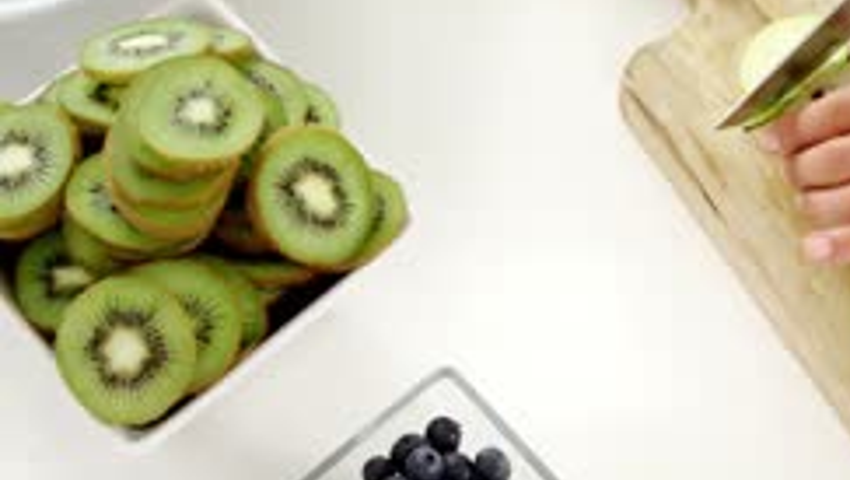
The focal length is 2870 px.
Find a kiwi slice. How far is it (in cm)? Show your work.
Pixel: (127, 352)
Endpoints: (106, 278), (145, 425)
Size in the image = √((145 − 106)² + (425 − 278)²) = 152 px
Real size ≈ 6.0 cm
Distance from the camera = focal length × real size ÷ size in the image = 2870 × 6.0 ÷ 152 = 113.3 cm
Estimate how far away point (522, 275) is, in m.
1.276
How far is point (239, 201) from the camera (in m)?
1.186
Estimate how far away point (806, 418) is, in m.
1.273
